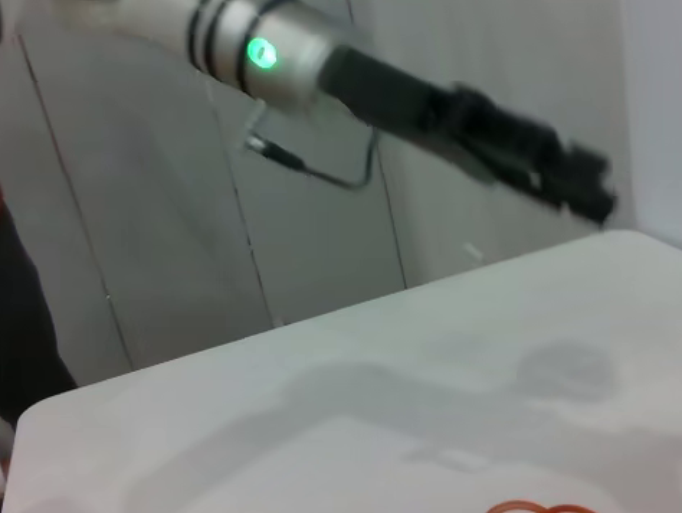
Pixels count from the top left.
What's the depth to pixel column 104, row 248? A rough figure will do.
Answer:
approximately 193 cm
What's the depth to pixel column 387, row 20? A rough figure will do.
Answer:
approximately 167 cm
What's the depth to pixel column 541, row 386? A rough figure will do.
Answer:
approximately 62 cm
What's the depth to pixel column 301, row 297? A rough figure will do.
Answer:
approximately 207 cm
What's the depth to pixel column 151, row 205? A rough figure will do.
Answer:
approximately 192 cm
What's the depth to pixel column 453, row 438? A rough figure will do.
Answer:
approximately 58 cm
